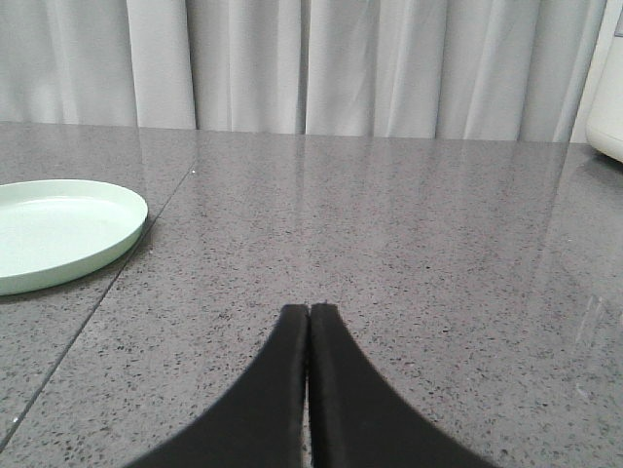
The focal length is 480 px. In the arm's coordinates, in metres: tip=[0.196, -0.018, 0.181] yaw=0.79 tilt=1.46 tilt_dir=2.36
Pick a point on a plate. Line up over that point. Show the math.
Plate: pixel (54, 235)
Spot straight below the gripper: below the picture
Error right in the picture ~ -0.202 m
Error up in the picture ~ 0.253 m
Picture right, in the arm's axes = (cos(yaw), sin(yaw)) = (cos(0.79), sin(0.79)) = (0.704, 0.710)
Picture up, in the arm's axes = (-sin(yaw), cos(yaw)) = (-0.710, 0.704)
Move = error right * picture right + error up * picture up = -0.202 * (0.704, 0.710) + 0.253 * (-0.710, 0.704) = (-0.322, 0.035) m
Target = tip + move = (0.196, -0.018) + (-0.322, 0.035) = (-0.126, 0.017) m
Distance to move = sqrt((-0.322)**2 + 0.035**2) = 0.324 m
Lined up already (within 0.02 m)? 0.324 >= 0.02, so no
